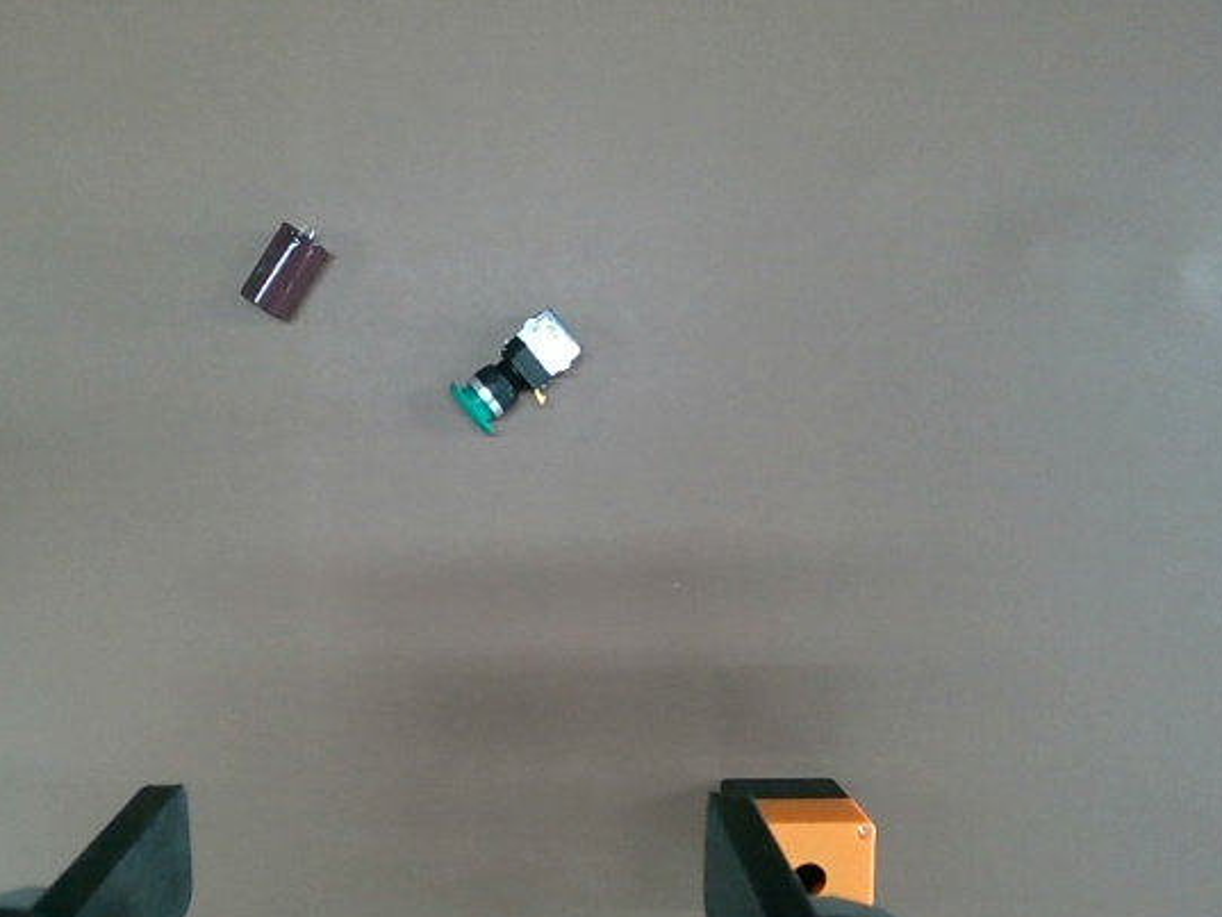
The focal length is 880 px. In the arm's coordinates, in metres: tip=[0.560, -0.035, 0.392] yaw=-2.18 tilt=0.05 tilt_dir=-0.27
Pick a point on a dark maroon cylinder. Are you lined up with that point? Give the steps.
Dark maroon cylinder: at (292, 260)
Spot straight below the gripper: (502, 544)
Error right in the picture ≈ -0.123 m
Error up in the picture ≈ 0.175 m
Picture right, in the arm's axes = (cos(yaw), sin(yaw)) = (cos(-2.18), sin(-2.18)) = (-0.572, -0.820)
Picture up, in the arm's axes = (-sin(yaw), cos(yaw)) = (0.820, -0.572)
Move = error right × picture right + error up × picture up = -0.123 × (-0.572, -0.820) + 0.175 × (0.820, -0.572) = (0.214, 0.001) m
New position = tip + move = (0.560, -0.035) + (0.214, 0.001) = (0.774, -0.034) m
Length of the move = √(0.214² + 0.001²) = 0.214 m
Lined up (within 0.02 m)? 0.214 ≥ 0.02, so no
